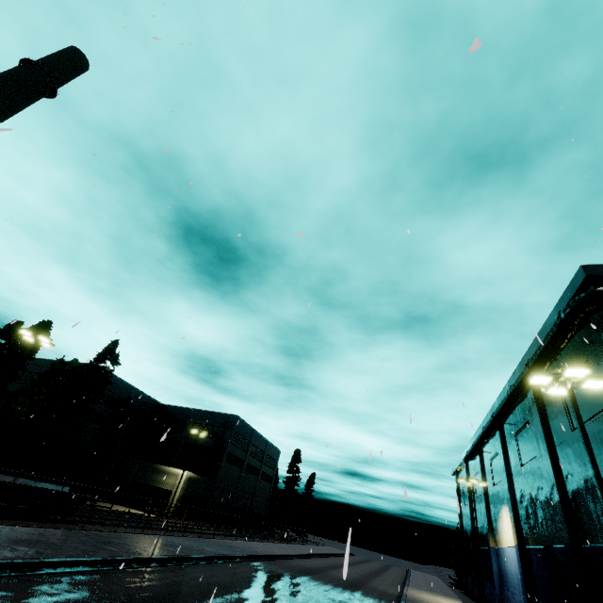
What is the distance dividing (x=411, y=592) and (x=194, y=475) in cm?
2849

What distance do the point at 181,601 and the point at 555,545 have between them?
22587 millimetres

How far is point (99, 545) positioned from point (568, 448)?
25959 mm

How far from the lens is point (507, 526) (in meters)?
27.9

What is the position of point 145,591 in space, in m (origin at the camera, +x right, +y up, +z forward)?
(-5.70, -10.59, 11.02)

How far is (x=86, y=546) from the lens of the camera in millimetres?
13719

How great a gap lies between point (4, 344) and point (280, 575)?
35227 mm

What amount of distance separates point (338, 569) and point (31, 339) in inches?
1468

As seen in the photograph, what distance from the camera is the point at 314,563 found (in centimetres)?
3206

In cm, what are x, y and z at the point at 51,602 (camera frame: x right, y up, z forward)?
(-686, -826, 827)

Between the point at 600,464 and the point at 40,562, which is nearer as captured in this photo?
the point at 40,562

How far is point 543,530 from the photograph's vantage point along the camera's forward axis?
2083cm

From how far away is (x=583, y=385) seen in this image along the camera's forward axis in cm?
1223

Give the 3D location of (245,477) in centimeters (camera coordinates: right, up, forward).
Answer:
(-1019, -3195, 5481)

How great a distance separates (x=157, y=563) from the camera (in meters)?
15.0

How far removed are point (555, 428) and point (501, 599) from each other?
22922 millimetres

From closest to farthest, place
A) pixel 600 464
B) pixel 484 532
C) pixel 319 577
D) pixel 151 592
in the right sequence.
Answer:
pixel 151 592
pixel 600 464
pixel 319 577
pixel 484 532

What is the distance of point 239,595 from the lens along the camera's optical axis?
13.5 metres

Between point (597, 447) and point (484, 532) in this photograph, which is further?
point (484, 532)

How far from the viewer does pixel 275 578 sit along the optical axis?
63.9 feet

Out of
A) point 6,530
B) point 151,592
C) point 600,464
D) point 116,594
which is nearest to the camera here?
point 116,594

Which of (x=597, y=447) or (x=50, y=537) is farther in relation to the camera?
(x=597, y=447)

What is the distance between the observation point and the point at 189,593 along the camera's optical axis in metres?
12.1
